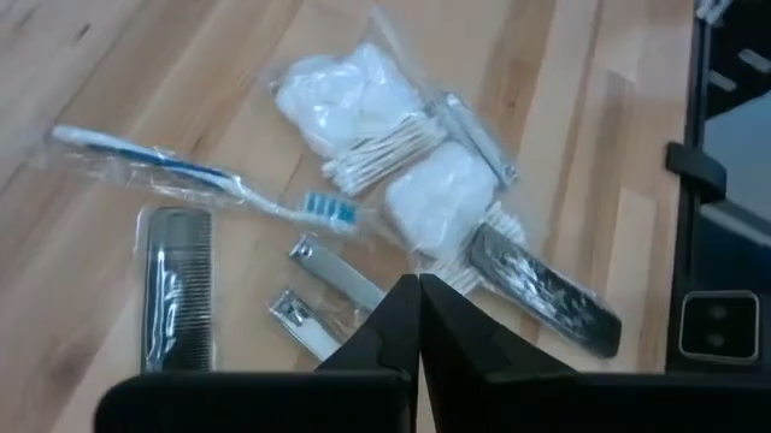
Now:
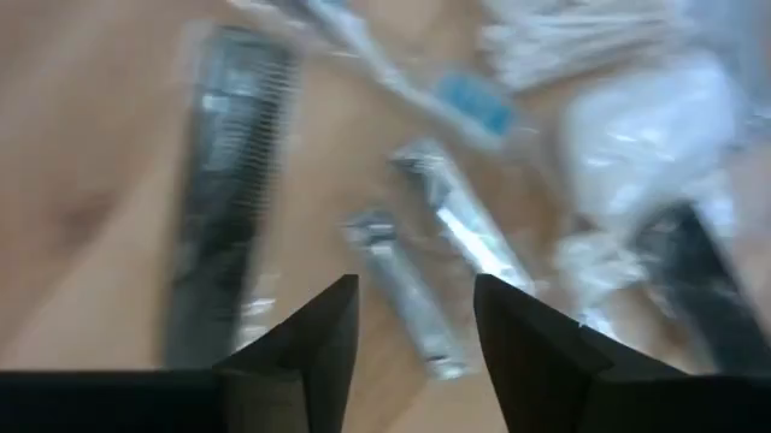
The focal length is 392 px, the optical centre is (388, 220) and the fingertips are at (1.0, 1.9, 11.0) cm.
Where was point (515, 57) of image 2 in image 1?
[346, 176]
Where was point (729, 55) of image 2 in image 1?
[469, 141]
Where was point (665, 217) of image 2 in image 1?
[477, 235]
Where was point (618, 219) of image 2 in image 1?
[445, 247]
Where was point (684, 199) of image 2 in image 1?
[483, 223]
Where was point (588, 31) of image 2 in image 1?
[382, 151]
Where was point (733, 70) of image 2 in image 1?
[475, 147]
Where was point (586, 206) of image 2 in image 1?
[419, 245]
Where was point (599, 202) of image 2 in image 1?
[426, 240]
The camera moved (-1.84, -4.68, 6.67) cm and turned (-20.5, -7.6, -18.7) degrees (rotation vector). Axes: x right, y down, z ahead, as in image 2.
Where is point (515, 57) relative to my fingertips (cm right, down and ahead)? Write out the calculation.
Match in image 1: (346, 176)
Lens distortion: small
With the camera's turn undone = (346, 176) rotated by (20.5, 7.6, 18.7) degrees = (439, 20)
Shift in x = 439 - 515 = -76 px
Pixels from centre = 439 - 388 = 51 px
Depth = (focal length * move right - pixels from centre * move ahead) / shift = (392 * (-1.84) - 51 * 6.67) / (-76) = (-721.28 - 340.17) / (-76) = -1061.45 / (-76) = 14.0 cm
Right of the camera = (x - centre x) * depth / focal length = (515 - 388) * 14.0 / 392 = 4.5 cm
Down from the camera = (y - centre y) * depth / focal length = (57 - 220) * 14.0 / 392 = -5.8 cm
Offset = (right, down, depth) - fingertips = (4.5, -5.8, 14.0) - (1.0, 1.9, 11.0) = (3.5, -7.7, 3.0) cm
Would closing now pinch that exact spot? no
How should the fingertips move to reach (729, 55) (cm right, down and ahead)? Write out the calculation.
Match in image 1: (469, 141)
Lens distortion: small
With the camera's turn undone = (469, 141) rotated by (20.5, 7.6, 18.7) degrees = (592, 19)
Shift in x = 592 - 729 = -137 px
Pixels from centre = 592 - 388 = 204 px
Depth = (focal length * move right - pixels from centre * move ahead) / shift = (392 * (-1.84) - 204 * 6.67) / (-137) = (-721.28 - 1360.68) / (-137) = -2081.96 / (-137) = 15.2 cm
Right of the camera ~ 13.4 cm
Down from the camera ~ -6.5 cm
Offset = (right, down, depth) - fingertips = (13.4, -6.5, 15.2) - (1.0, 1.9, 11.0) = (12.4, -8.4, 4.2) cm
Would closing now pinch that exact spot? no
